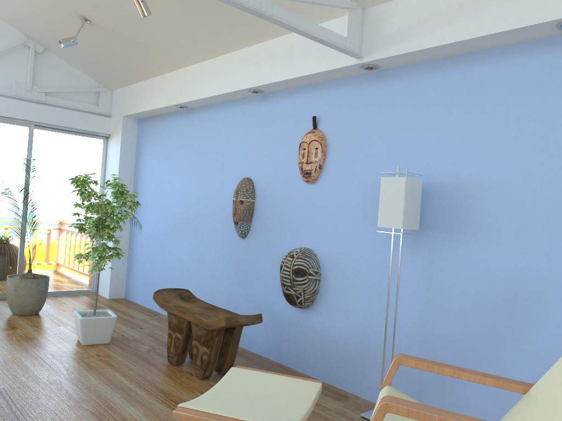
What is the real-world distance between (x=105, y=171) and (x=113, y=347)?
282 cm

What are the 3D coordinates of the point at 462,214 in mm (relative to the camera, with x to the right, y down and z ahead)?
(1041, 24, 2794)

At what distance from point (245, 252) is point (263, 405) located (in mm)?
2315

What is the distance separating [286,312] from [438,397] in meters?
1.36

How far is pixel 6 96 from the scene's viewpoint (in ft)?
17.4

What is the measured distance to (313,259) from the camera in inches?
141

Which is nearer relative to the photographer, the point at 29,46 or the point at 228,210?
the point at 228,210

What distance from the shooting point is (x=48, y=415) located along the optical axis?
2.63m

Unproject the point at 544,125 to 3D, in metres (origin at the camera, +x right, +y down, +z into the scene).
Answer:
(1.35, -0.43, 2.50)

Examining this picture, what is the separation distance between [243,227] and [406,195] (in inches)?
69.5

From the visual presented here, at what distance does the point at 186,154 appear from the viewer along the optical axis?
508cm

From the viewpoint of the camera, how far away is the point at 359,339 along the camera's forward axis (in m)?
3.29

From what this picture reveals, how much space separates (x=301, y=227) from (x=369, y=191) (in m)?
0.69

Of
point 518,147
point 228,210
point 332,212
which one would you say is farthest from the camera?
point 228,210

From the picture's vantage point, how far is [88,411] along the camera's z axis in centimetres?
272

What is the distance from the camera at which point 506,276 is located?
102 inches

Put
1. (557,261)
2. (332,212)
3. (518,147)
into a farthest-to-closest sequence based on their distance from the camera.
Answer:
(332,212) → (518,147) → (557,261)

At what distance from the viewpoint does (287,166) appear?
12.9 ft

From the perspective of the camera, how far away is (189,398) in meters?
3.01

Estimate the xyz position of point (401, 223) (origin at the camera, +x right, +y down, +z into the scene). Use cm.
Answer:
(69, 7, 280)

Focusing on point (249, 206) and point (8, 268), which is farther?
point (8, 268)

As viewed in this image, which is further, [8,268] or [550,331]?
[8,268]

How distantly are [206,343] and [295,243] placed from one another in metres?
1.02
